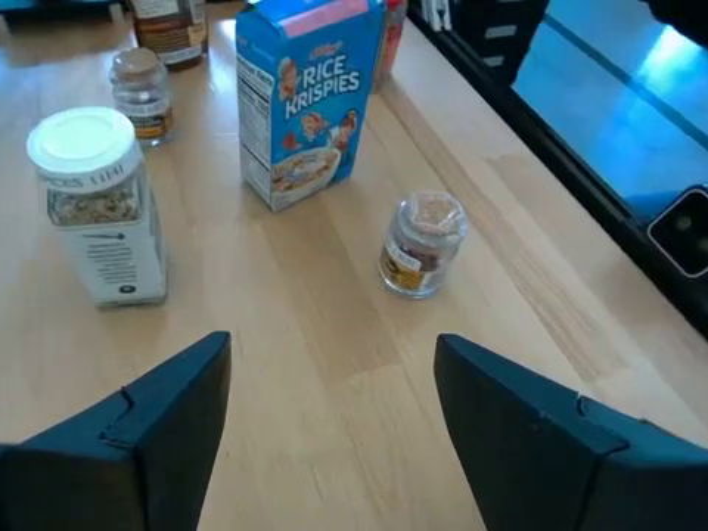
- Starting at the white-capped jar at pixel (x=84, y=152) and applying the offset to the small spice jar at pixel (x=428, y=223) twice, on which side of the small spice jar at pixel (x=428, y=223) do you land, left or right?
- right
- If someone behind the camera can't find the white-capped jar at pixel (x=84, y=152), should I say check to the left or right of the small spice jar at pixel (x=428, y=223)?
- left
